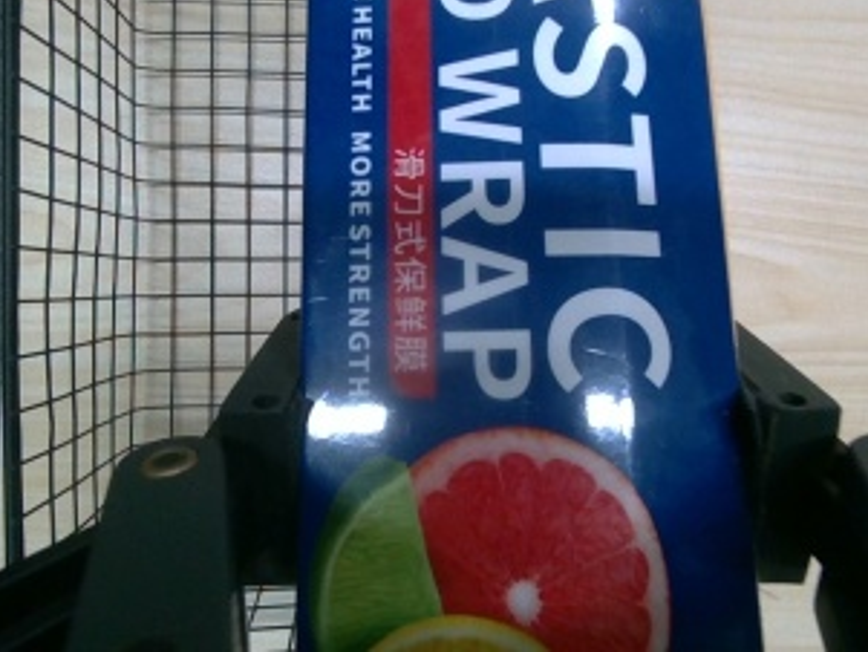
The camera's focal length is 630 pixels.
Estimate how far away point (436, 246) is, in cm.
8.0
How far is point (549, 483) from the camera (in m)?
0.074
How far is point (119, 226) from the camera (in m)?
0.216
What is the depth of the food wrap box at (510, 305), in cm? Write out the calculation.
Real size ≈ 5.4 cm
Edge pixels: (304, 305), (728, 305)
Size in the image = 728 - 304 = 424 px
Distance from the camera = focal length × real size / size in the image = 630 × 5.4 / 424 = 8.0 cm
